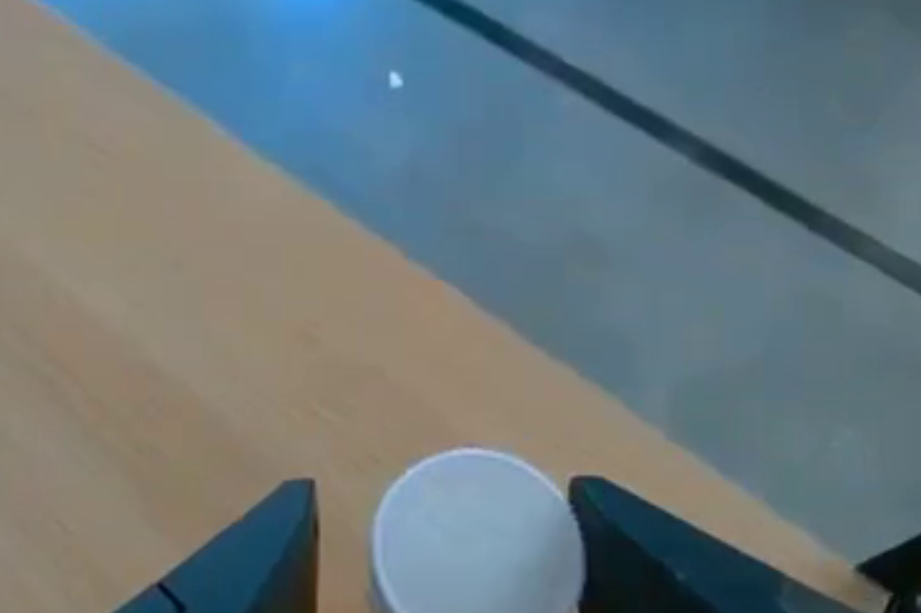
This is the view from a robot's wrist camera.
jaw tip to the white cap distance: 1.8 centimeters
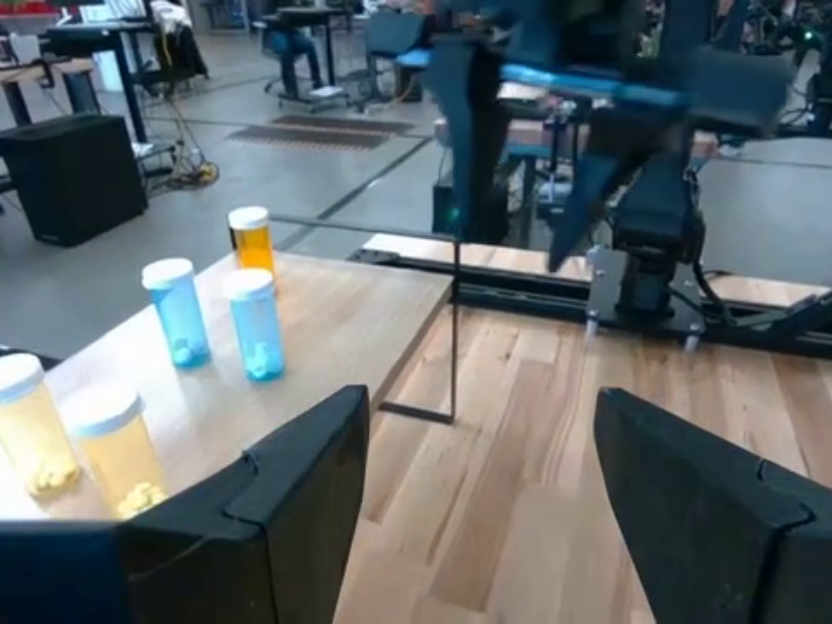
jaw tip to the white cap seen at (x=6, y=378) distance: 22.1 centimeters
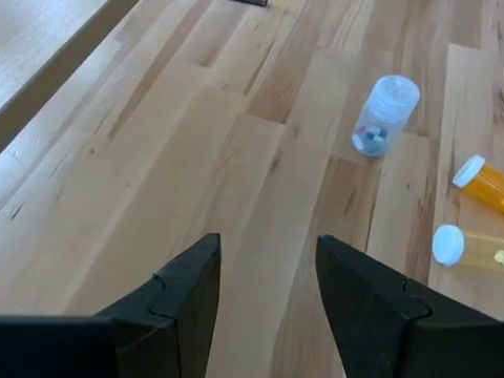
jaw tip to the yellow bottle seen at (x=483, y=182) distance: 22.4 centimeters
